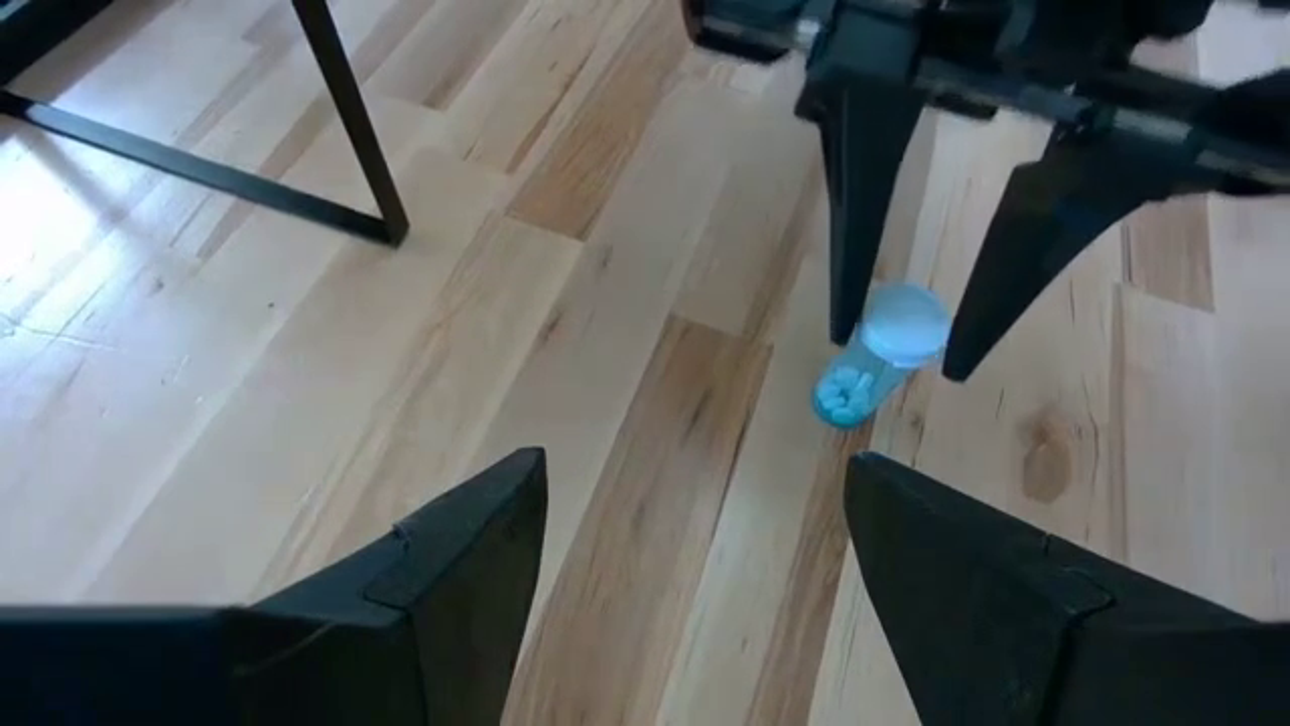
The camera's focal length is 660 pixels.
the white cap grip opening ... 24 mm
lens-to-white cap distance ... 192 mm
